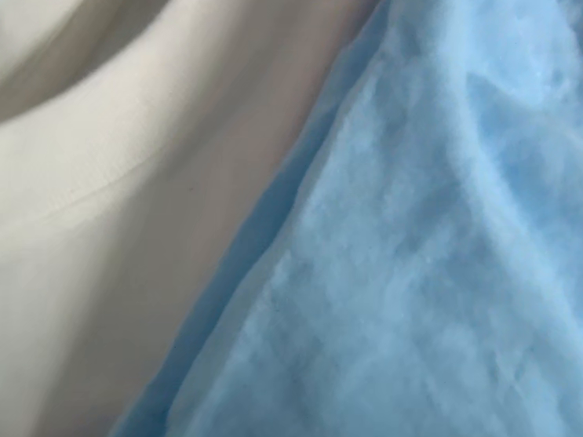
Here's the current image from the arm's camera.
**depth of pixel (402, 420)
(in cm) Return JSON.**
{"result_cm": 9.3}

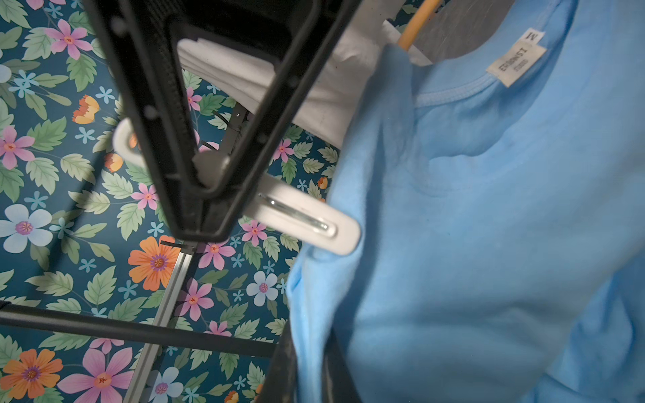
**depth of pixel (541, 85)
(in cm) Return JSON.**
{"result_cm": 13.6}

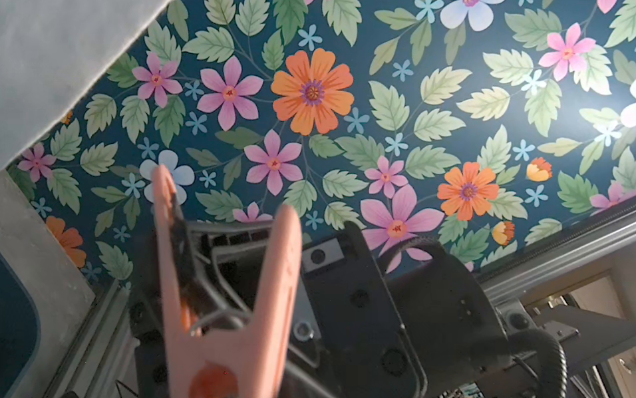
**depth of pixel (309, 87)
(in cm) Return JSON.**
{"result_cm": 64.8}

